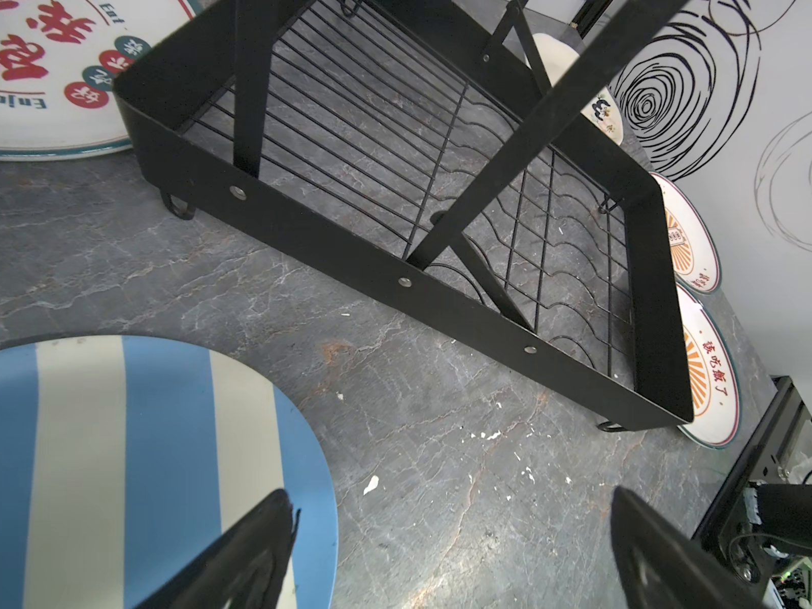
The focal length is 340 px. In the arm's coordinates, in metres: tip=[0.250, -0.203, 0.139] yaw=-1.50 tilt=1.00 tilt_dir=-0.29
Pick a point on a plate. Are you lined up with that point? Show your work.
Plate: pixel (133, 438)
Where the gripper would land if it went straight down: (337, 493)
Gap right in the image ≈ -0.101 m
Gap up in the image ≈ 0.024 m
Image right, in the arm's axes = (cos(yaw), sin(yaw)) = (cos(-1.50), sin(-1.50)) = (0.071, -0.997)
Image up, in the arm's axes = (-sin(yaw), cos(yaw)) = (0.997, 0.071)
Move = gap right · image right + gap up · image up = -0.101 · (0.071, -0.997) + 0.024 · (0.997, 0.071) = (0.017, 0.102) m
Target = tip + move = (0.250, -0.203) + (0.017, 0.102) = (0.267, -0.101) m
Length of the move = √(0.017² + 0.102²) = 0.103 m
Lined up (within 0.02 m)? 0.103 ≥ 0.02, so no
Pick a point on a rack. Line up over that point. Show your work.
Rack: pixel (380, 150)
Where the gripper would land if it went straight down: (337, 493)
Gap right in the image ≈ 0.000 m
Gap up in the image ≈ 0.250 m
Image right, in the arm's axes = (cos(yaw), sin(yaw)) = (cos(-1.50), sin(-1.50)) = (0.071, -0.997)
Image up, in the arm's axes = (-sin(yaw), cos(yaw)) = (0.997, 0.071)
Move = gap right · image right + gap up · image up = 0.000 · (0.071, -0.997) + 0.250 · (0.997, 0.071) = (0.249, 0.018) m
Target = tip + move = (0.250, -0.203) + (0.249, 0.018) = (0.499, -0.185) m
Length of the move = √(0.249² + 0.018²) = 0.250 m
Lined up before moving (within 0.02 m)? 0.250 ≥ 0.02, so no
